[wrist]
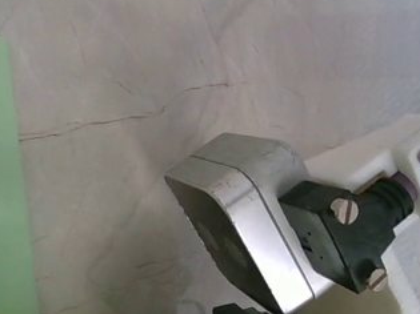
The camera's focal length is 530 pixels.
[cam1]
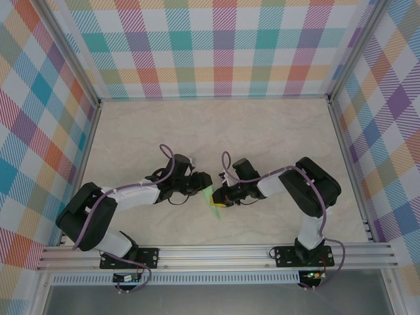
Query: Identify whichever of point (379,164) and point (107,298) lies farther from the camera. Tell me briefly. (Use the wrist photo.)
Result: That's point (107,298).
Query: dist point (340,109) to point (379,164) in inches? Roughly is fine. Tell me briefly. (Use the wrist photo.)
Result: It's about 6 in.
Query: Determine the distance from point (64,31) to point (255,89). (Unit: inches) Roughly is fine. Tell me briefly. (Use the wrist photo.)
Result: roughly 4 in
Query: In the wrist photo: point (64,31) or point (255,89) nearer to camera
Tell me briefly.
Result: Should be point (64,31).
